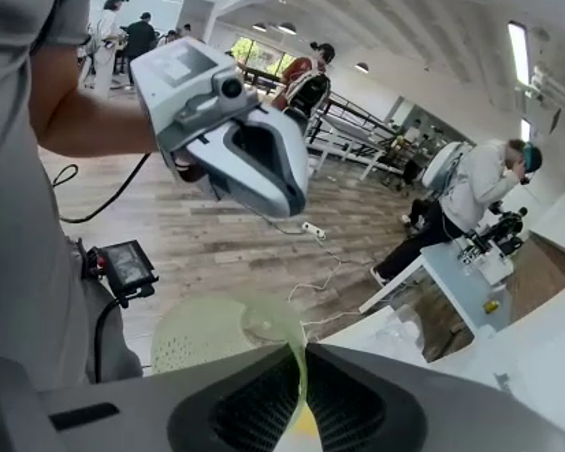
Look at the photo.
From the viewpoint, the spot at x=133, y=163 is farther than the spot at x=298, y=281 by approximately 0.34 m.
From the viewpoint, the spot at x=368, y=254 is farther than the spot at x=272, y=243 by approximately 0.34 m.
From the viewpoint, the spot at x=352, y=173 is farther than the spot at x=251, y=184 by approximately 3.53 m.
The z-distance from the camera to the spot at x=329, y=119 is 2.92 m.
